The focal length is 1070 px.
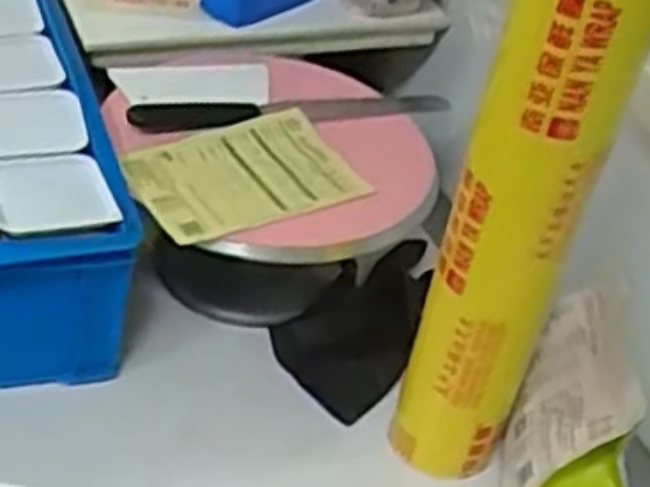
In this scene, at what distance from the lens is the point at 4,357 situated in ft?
2.680

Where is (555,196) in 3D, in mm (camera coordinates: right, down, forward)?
(141, -28, 683)

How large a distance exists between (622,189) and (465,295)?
0.202 meters

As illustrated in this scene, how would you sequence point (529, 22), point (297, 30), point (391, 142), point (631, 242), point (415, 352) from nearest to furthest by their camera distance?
point (529, 22) → point (415, 352) → point (631, 242) → point (391, 142) → point (297, 30)

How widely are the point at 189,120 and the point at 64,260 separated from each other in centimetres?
20.9

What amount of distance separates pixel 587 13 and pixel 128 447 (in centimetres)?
44.6

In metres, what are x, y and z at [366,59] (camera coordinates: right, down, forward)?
(0.043, -0.196, 1.170)

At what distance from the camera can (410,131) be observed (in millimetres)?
977

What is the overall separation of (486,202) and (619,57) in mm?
125

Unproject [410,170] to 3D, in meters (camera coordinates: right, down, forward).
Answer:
(0.075, -0.064, 0.966)

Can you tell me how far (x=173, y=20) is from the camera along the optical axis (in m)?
1.051

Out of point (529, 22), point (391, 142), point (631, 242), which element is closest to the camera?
point (529, 22)

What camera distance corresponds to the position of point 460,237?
731mm

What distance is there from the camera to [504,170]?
68.7cm

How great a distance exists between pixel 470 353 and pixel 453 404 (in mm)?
53

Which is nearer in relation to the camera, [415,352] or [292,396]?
[415,352]

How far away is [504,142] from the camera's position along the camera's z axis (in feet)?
2.235

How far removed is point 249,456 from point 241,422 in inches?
1.31

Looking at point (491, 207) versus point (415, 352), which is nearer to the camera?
point (491, 207)

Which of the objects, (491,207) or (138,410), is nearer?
(491,207)

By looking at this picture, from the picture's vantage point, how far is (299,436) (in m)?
0.854

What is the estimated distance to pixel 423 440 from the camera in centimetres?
83.3

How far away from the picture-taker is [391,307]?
98.2cm
